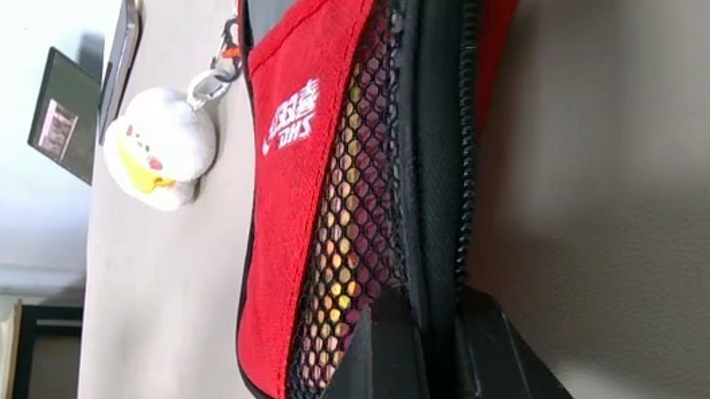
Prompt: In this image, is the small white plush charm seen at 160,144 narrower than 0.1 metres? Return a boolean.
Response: true

